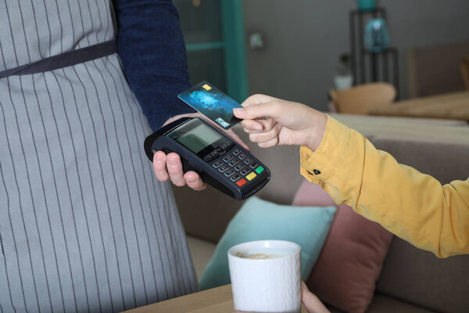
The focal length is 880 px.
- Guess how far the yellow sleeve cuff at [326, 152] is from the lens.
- Approx. 52.3 in.
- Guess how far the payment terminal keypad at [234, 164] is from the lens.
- Approx. 49.5 in.
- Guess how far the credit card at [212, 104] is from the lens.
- Approx. 48.9 in.
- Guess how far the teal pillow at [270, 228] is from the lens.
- Approx. 91.3 in.
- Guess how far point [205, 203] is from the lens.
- Approx. 115.3 in.
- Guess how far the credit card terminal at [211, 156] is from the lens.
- Approx. 49.4 in.
